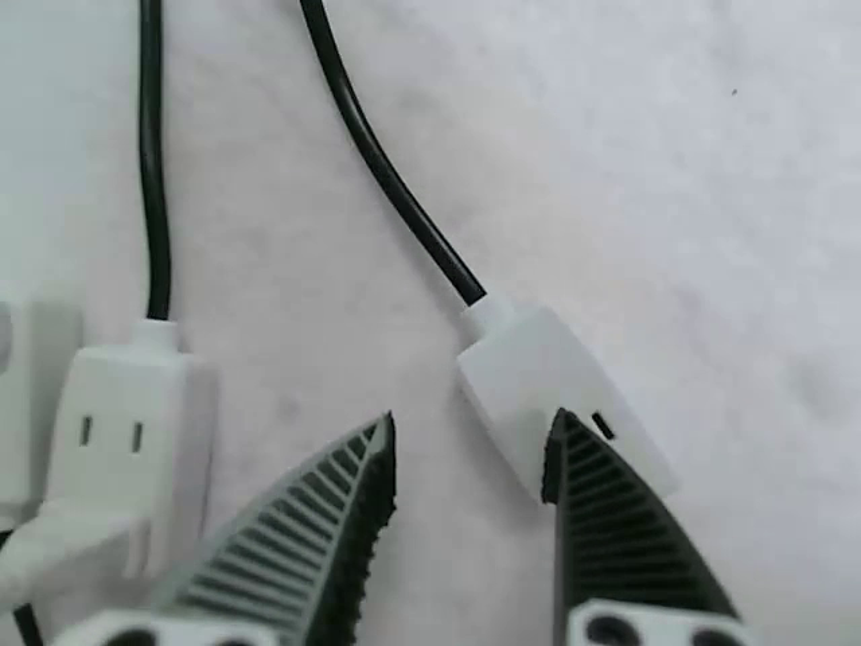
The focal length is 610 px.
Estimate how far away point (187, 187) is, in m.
0.152
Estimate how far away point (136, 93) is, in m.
0.150
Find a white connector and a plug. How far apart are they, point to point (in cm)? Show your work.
White connector: pixel (525, 369), depth ≈ 14.0 cm
Plug: pixel (41, 326), depth ≈ 14.2 cm
Gap in the image plane ≈ 11.2 cm
Depth gap = 14.2 - 14.0 = 0.2 cm
Total distance = √(gap in the image plane² + depth gap²) = √(11.2² + 0.2²) = 11.2 cm
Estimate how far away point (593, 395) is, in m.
0.140
